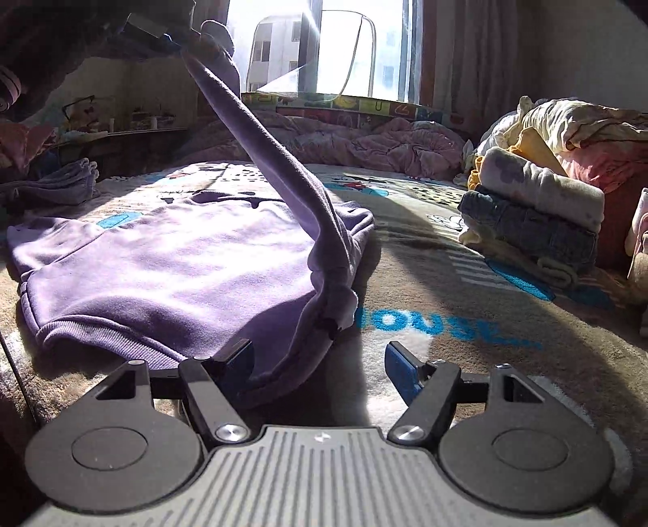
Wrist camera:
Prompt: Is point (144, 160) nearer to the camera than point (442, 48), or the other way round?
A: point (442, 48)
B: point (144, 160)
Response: A

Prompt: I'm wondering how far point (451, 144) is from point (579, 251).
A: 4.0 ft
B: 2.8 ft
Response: A

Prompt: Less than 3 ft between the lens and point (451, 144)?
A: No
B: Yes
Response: A

